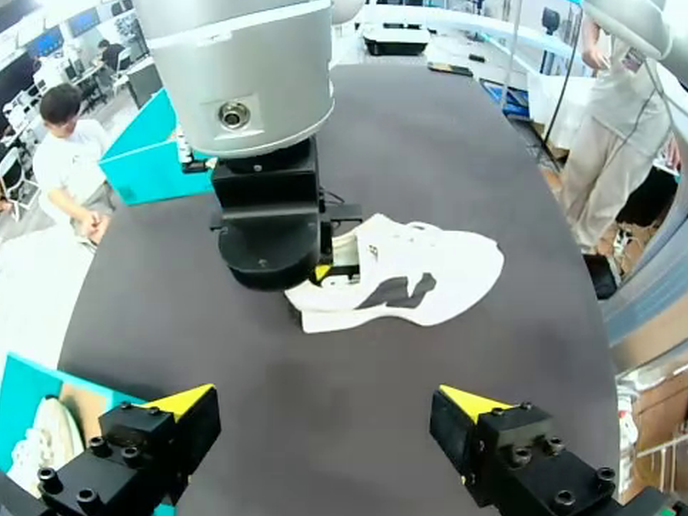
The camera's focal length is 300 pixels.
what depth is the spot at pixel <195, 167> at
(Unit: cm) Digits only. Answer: 20.3
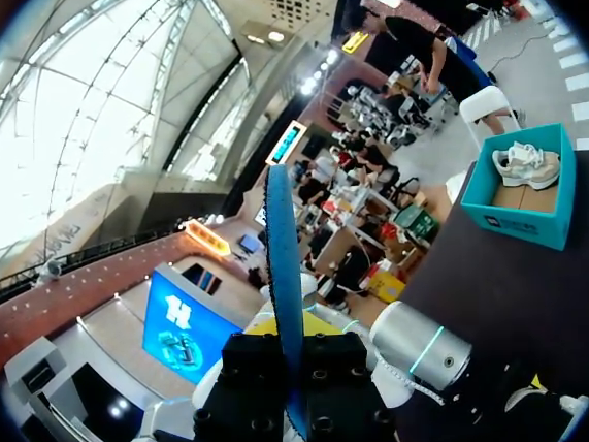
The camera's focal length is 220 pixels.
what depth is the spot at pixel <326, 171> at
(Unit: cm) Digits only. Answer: 377.6
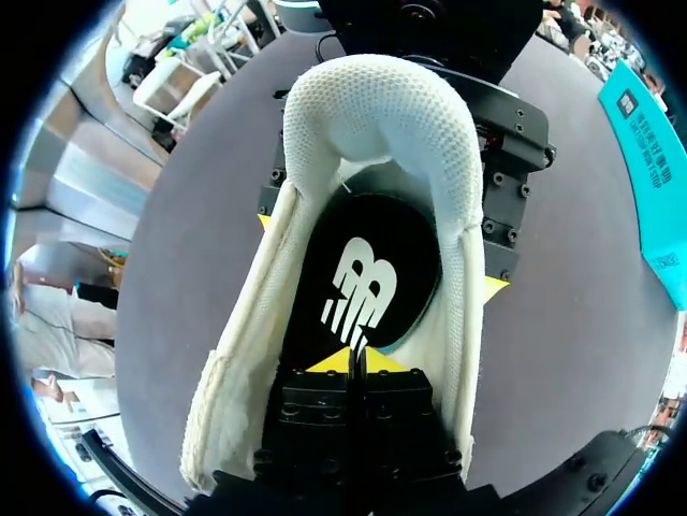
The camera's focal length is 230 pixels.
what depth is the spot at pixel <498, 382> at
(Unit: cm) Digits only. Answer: 11.9
